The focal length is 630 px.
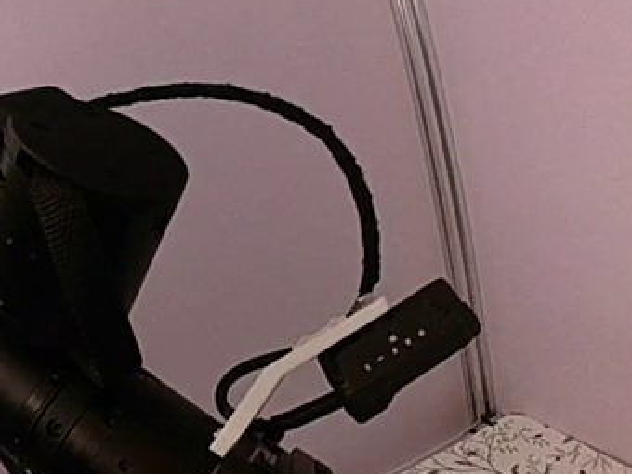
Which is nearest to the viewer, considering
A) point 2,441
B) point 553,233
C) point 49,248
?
point 49,248

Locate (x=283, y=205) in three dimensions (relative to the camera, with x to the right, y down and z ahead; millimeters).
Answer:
(-38, -37, 744)

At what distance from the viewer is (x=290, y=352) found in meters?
0.206

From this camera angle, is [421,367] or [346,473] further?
[346,473]

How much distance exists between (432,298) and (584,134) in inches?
19.41

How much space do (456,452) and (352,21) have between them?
574 mm

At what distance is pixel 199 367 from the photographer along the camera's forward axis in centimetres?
71.9

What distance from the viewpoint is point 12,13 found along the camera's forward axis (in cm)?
58.1

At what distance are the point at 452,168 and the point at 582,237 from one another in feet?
0.716

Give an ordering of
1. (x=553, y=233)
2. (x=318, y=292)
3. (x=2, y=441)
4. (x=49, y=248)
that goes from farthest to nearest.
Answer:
1. (x=318, y=292)
2. (x=553, y=233)
3. (x=2, y=441)
4. (x=49, y=248)

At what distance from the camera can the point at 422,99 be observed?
0.805 m

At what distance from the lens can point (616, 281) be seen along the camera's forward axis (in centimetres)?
63.0

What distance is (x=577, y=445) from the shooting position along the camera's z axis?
0.735 metres

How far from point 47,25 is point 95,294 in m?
0.537

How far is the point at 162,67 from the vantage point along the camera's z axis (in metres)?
0.663

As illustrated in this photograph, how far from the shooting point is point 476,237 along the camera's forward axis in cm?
83.1

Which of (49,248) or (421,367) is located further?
(421,367)

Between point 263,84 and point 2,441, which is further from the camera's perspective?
point 263,84

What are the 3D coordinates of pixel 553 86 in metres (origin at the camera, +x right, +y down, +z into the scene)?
(0.254, -0.161, 0.635)

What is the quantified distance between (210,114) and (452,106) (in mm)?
313

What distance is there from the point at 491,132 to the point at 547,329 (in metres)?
0.254

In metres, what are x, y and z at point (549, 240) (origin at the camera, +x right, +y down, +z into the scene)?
(0.273, 0.004, 0.709)

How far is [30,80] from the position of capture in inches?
23.64
